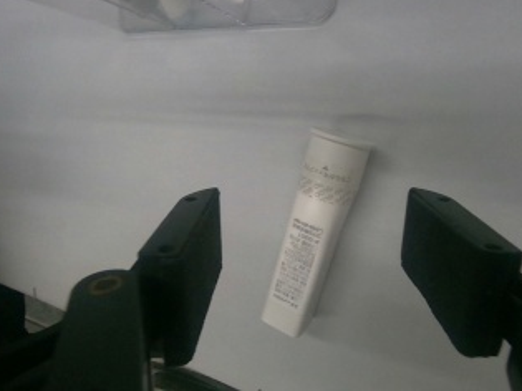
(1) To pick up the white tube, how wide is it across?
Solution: Somewhere near 2.1 centimeters.
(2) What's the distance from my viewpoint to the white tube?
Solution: About 13.4 centimeters from the camera.
